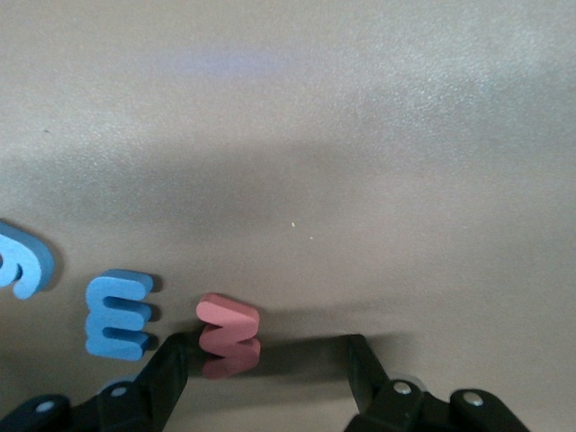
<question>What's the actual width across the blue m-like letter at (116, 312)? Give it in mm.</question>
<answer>25 millimetres.</answer>
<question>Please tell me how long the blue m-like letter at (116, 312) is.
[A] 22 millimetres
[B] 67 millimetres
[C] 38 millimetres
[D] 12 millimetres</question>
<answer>C</answer>
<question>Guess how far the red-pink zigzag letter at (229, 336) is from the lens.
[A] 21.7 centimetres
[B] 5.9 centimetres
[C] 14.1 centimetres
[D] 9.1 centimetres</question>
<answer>C</answer>
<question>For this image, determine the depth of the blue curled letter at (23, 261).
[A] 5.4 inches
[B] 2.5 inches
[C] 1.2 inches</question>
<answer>A</answer>
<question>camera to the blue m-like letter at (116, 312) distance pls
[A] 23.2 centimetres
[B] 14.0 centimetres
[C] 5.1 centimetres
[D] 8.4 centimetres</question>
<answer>B</answer>
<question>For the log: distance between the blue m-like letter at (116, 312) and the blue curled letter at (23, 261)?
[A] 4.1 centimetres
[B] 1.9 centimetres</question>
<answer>A</answer>
